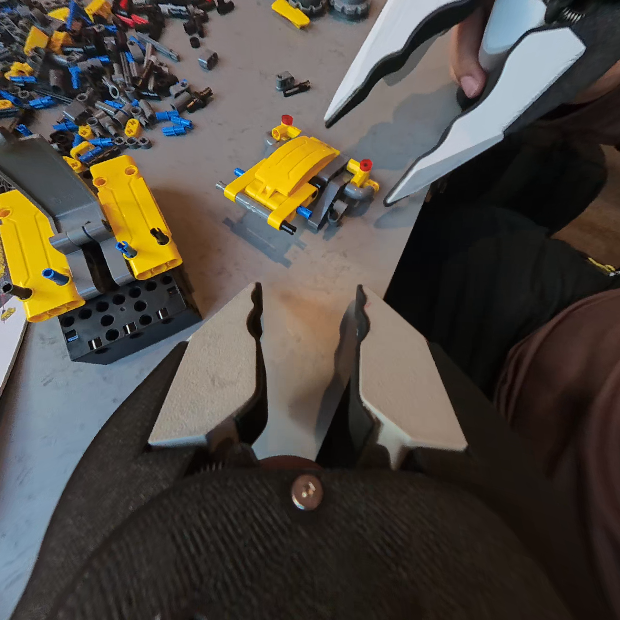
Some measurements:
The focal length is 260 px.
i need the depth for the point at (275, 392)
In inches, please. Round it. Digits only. 6
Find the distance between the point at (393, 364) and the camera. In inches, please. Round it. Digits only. 3
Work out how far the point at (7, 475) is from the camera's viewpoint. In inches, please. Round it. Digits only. 5
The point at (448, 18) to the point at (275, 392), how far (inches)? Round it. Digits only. 8
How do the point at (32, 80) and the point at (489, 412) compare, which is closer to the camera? point at (489, 412)
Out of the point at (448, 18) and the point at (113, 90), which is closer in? point at (448, 18)
